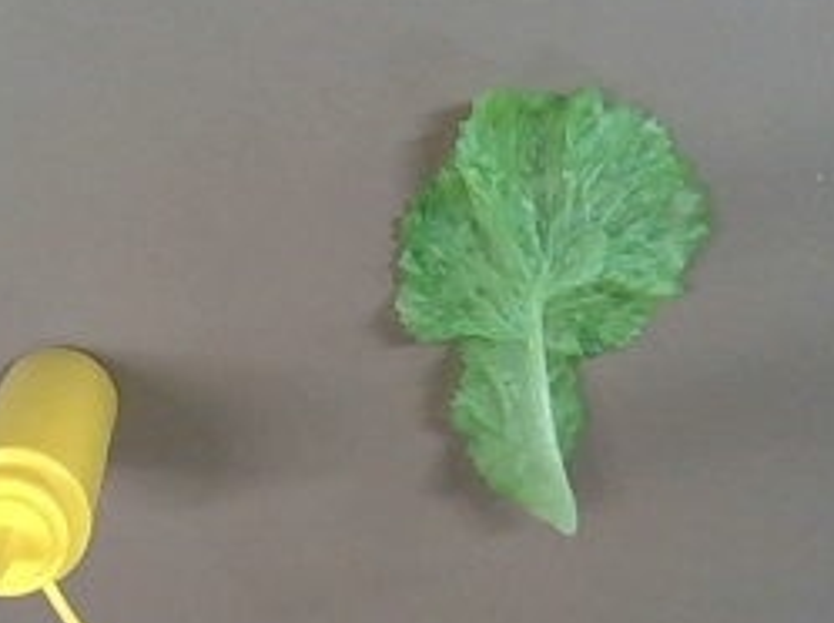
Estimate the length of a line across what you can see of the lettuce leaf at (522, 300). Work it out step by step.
Real size: about 14.0 cm
Opposite edges: (461, 434), (611, 105)
Size in pixels = sqrt((611 - 461)^2 + (434 - 105)^2) = 362 px
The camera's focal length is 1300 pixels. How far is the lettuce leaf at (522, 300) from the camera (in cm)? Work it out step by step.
Distance from the camera = focal length * real size / size in pixels = 1300 * 14.0 / 362 = 50.3 cm
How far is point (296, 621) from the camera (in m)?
0.568
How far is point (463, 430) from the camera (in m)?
0.529
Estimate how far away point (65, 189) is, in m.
0.499
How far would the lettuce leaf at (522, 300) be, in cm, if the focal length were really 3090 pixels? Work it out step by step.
Distance from the camera = focal length * real size / size in pixels = 3090 * 14.0 / 362 = 119.5 cm
